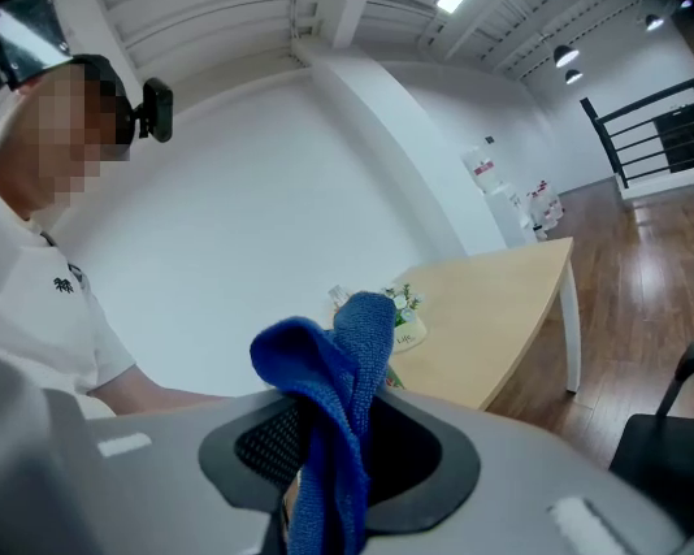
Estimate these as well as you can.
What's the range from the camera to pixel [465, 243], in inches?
50.0 inches
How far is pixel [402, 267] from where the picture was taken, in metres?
1.378 metres
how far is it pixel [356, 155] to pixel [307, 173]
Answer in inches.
16.6 inches
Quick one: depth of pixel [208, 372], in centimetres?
94.9 centimetres
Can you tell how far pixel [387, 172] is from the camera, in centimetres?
142.3 centimetres
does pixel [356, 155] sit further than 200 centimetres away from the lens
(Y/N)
N
